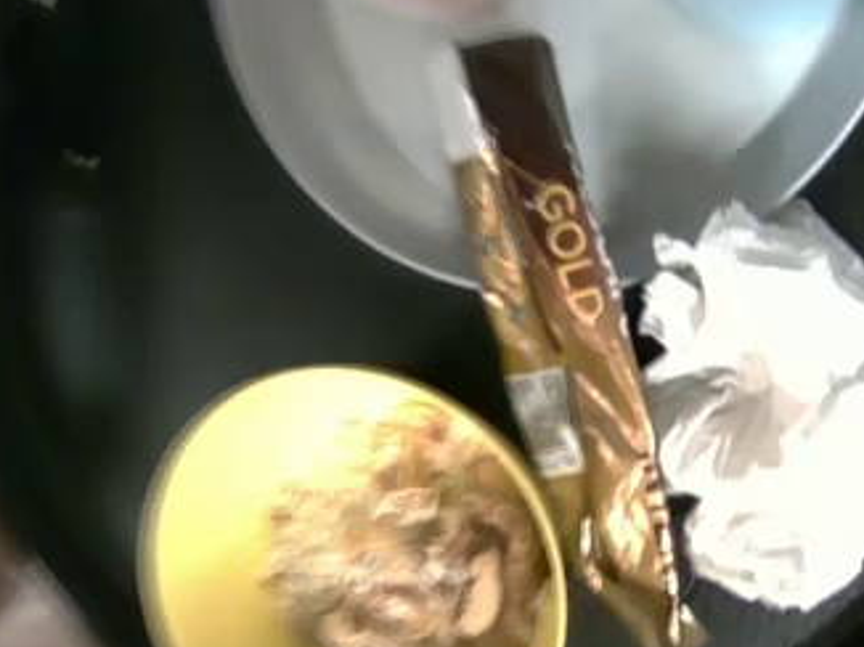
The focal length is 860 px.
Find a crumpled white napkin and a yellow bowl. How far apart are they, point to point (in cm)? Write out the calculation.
Crumpled white napkin: pixel (793, 407), depth ≈ 20.0 cm
Yellow bowl: pixel (200, 616), depth ≈ 25.7 cm
Gap across the image ≈ 17.3 cm
Depth gap = 25.7 - 20.0 = 5.7 cm
Distance = √(gap across the image² + depth gap²) = √(17.3² + 5.7²) = 18.2 cm
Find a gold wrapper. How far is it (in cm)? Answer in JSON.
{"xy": [568, 377], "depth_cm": 22.0}
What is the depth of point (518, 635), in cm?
23.9
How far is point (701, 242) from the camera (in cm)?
20.2
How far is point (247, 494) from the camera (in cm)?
25.4
